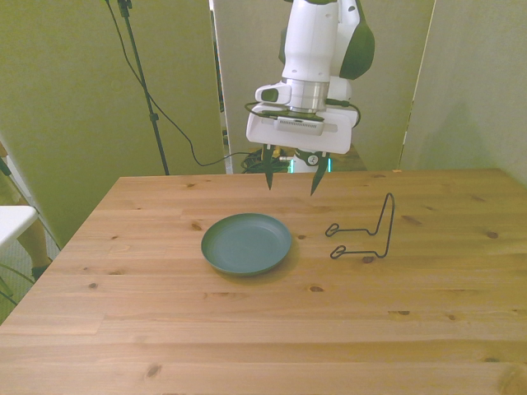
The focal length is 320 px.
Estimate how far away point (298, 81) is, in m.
0.546
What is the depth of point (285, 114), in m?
0.597
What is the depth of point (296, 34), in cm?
52.3
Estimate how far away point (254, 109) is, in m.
0.595
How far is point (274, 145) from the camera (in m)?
0.631
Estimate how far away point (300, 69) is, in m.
0.540
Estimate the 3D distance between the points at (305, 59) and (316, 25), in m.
0.051
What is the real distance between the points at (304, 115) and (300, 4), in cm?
17.3
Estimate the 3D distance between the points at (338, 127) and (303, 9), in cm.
20.1
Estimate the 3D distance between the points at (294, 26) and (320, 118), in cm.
15.7
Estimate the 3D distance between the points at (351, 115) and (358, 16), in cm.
21.3
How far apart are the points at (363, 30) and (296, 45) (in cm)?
15.4
